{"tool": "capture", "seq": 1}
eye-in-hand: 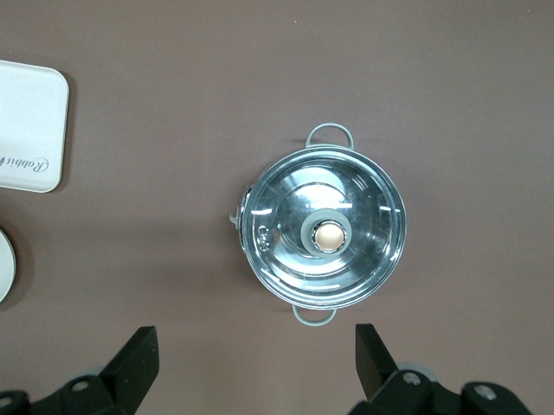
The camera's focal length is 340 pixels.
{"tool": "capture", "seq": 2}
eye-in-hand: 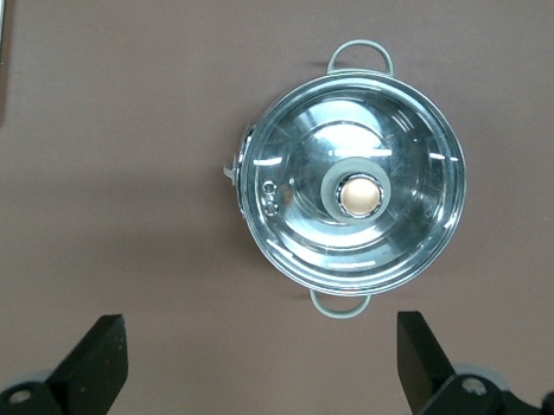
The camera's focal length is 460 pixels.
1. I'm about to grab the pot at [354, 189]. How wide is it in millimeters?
Around 266mm.
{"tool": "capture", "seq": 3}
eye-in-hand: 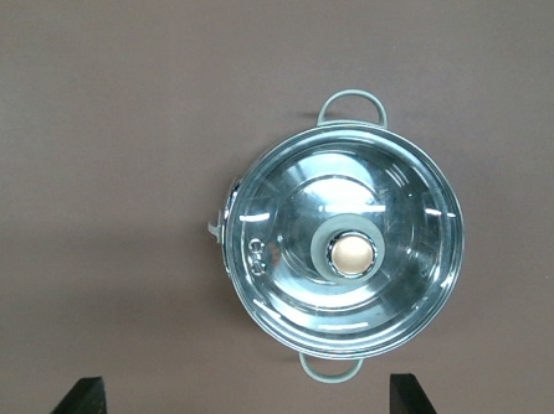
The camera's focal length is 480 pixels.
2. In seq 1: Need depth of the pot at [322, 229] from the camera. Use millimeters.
Around 480mm.
